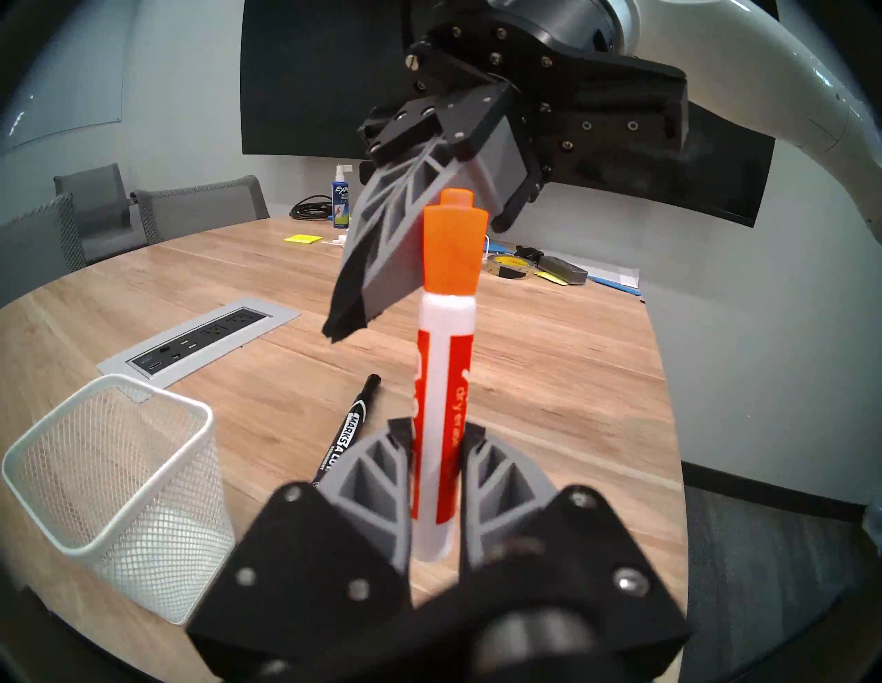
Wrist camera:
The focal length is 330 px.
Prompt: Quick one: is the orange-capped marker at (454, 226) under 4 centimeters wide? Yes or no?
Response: yes

